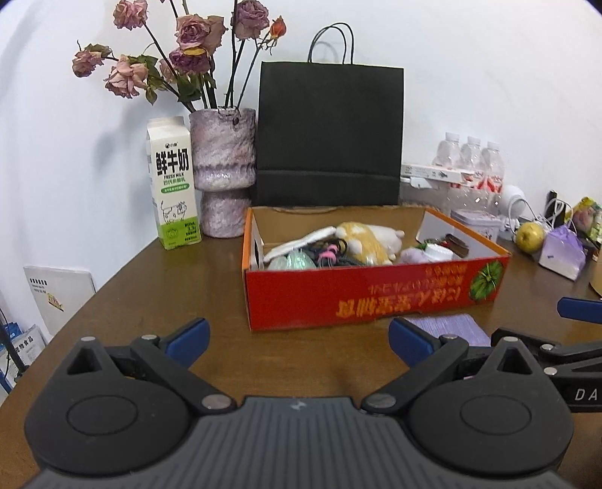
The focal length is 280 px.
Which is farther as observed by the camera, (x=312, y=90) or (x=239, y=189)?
(x=239, y=189)

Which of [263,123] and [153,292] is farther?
[263,123]

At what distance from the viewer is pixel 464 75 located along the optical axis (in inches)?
18.71

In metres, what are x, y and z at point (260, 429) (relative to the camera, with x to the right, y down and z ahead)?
(-0.008, 0.037, 0.050)

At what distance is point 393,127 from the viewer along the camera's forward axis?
431 millimetres

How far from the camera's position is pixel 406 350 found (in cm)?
11.7

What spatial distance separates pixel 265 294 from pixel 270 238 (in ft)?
0.745

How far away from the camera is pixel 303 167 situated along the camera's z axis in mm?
470

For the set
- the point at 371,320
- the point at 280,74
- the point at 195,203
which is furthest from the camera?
the point at 195,203

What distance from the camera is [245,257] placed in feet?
0.877

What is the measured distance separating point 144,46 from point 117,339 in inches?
25.08

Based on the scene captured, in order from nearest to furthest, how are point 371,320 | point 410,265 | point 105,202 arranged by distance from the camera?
point 410,265 → point 371,320 → point 105,202

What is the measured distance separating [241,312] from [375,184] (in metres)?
0.318

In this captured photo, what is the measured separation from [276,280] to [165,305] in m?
0.162

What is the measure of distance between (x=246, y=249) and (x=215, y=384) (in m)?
0.138

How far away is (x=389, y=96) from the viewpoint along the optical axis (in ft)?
1.343

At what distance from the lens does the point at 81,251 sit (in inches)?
25.95

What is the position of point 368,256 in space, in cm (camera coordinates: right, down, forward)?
(8.8, 0.7, 35.3)

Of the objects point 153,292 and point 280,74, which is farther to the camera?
point 280,74

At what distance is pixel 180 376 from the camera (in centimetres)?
6.8

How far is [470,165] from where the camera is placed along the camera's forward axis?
515mm

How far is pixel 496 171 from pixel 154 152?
27.80 inches

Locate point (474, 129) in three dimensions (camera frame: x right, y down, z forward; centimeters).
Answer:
(41.4, -28.7, 52.7)
